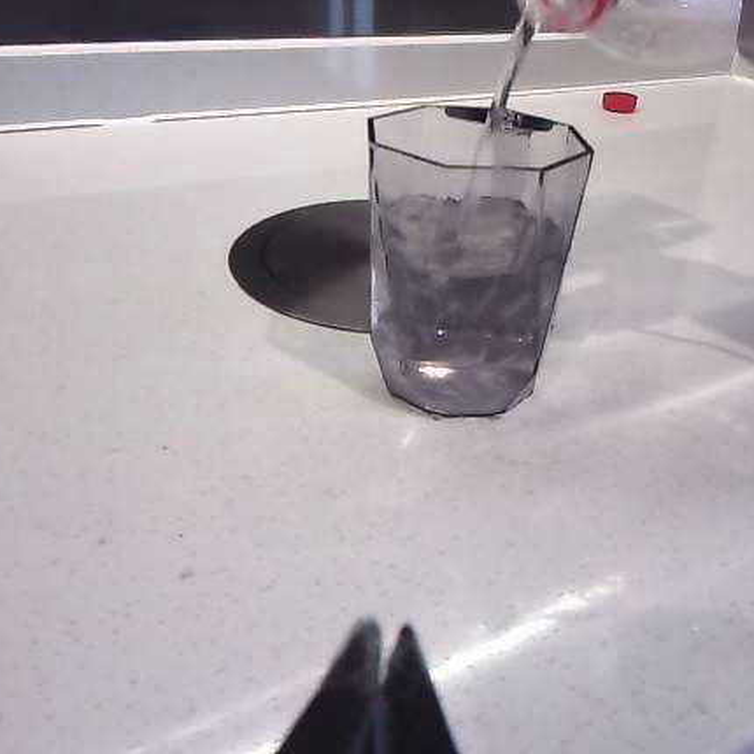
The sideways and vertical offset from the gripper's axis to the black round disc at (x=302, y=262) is 7.8 cm left and 8.8 cm down.
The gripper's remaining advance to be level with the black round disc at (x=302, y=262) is 31.5 cm.
